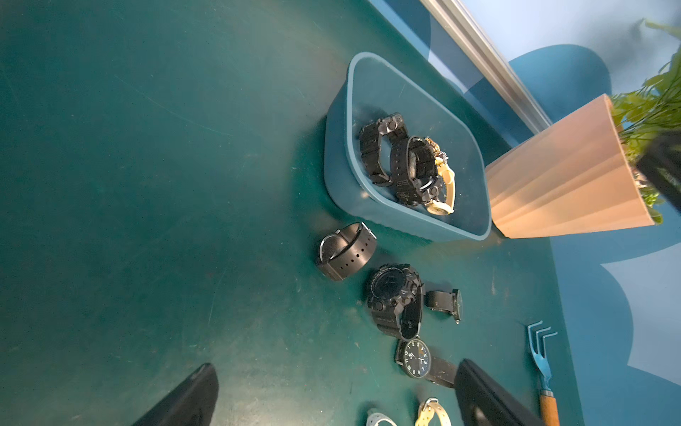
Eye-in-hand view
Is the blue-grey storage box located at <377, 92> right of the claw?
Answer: Yes
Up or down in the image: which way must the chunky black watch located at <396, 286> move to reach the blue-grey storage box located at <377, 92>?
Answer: Up
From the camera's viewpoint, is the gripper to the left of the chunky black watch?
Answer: Yes
